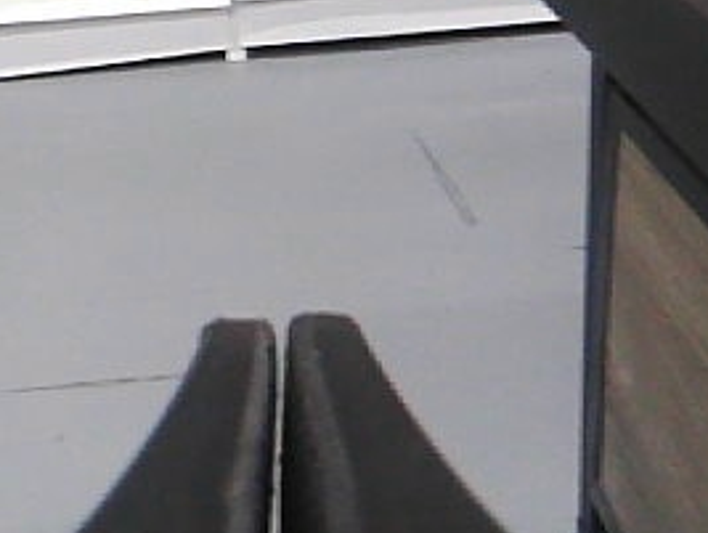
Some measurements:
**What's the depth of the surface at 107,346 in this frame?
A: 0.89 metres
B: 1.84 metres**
B

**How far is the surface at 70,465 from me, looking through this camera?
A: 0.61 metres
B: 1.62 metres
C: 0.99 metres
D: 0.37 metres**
B

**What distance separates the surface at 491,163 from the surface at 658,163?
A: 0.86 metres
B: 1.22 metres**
B

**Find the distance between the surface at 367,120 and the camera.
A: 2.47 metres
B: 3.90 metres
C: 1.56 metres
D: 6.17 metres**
A

